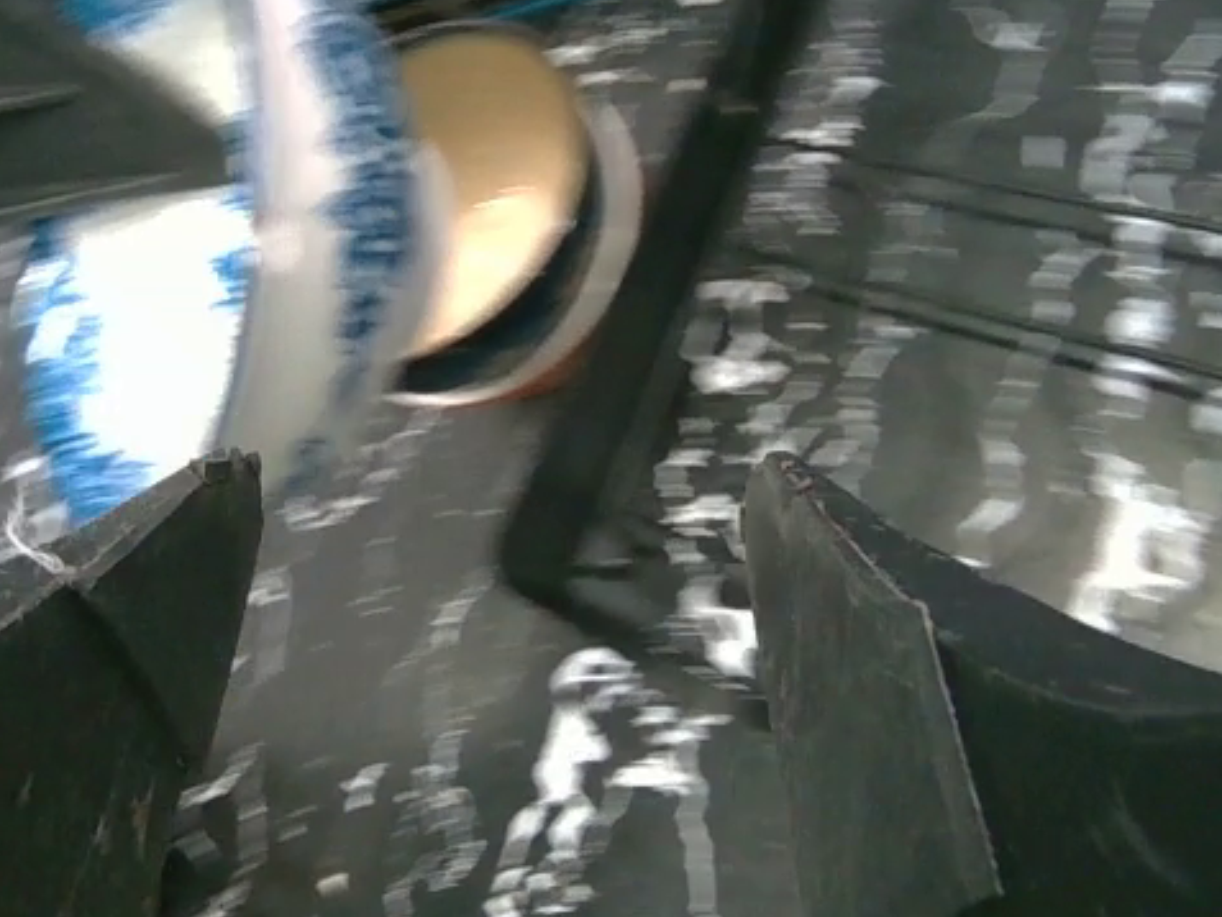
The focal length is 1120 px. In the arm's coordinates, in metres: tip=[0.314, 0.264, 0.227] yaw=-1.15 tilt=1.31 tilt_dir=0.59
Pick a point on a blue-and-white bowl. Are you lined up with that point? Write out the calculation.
Blue-and-white bowl: pixel (201, 344)
Going straight down, the gripper lands at: (909, 637)
Error right in the image ~ -0.084 m
Error up in the image ~ 0.044 m
Image right, in the arm's axes = (cos(yaw), sin(yaw)) = (cos(-1.15), sin(-1.15)) = (0.408, -0.913)
Image up, in the arm's axes = (-sin(yaw), cos(yaw)) = (0.913, 0.408)
Move = error right * image right + error up * image up = -0.084 * (0.408, -0.913) + 0.044 * (0.913, 0.408) = (0.006, 0.095) m
New position = tip + move = (0.314, 0.264) + (0.006, 0.095) = (0.320, 0.359) m
Length of the move = sqrt(0.006**2 + 0.095**2) = 0.095 m
Lined up (within 0.02 m)? 0.095 >= 0.02, so no
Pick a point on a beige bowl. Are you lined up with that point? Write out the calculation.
Beige bowl: pixel (493, 108)
Going straight down, the gripper lands at: (909, 637)
Error right in the image ~ -0.097 m
Error up in the image ~ 0.173 m
Image right, in the arm's axes = (cos(yaw), sin(yaw)) = (cos(-1.15), sin(-1.15)) = (0.408, -0.913)
Image up, in the arm's axes = (-sin(yaw), cos(yaw)) = (0.913, 0.408)
Move = error right * image right + error up * image up = -0.097 * (0.408, -0.913) + 0.173 * (0.913, 0.408) = (0.118, 0.159) m
New position = tip + move = (0.314, 0.264) + (0.118, 0.159) = (0.432, 0.423) m
Length of the move = sqrt(0.118**2 + 0.159**2) = 0.198 m
Lined up (within 0.02 m)? 0.198 >= 0.02, so no
